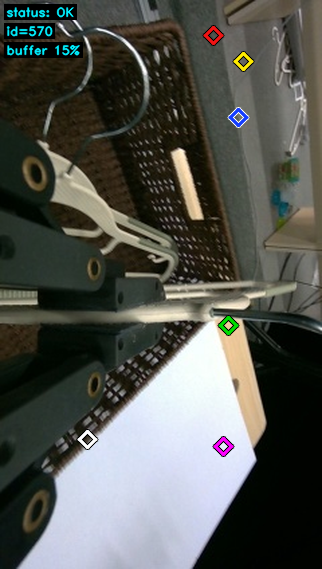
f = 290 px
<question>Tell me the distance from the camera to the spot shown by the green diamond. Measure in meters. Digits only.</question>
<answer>0.59</answer>
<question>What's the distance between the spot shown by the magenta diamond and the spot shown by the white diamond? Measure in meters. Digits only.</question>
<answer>0.48</answer>
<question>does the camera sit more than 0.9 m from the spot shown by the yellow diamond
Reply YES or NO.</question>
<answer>YES</answer>
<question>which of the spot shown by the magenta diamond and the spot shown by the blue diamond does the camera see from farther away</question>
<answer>spot shown by the blue diamond</answer>
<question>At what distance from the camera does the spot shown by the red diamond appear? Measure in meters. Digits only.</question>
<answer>1.31</answer>
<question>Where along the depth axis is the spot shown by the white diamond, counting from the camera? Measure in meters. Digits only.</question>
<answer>0.23</answer>
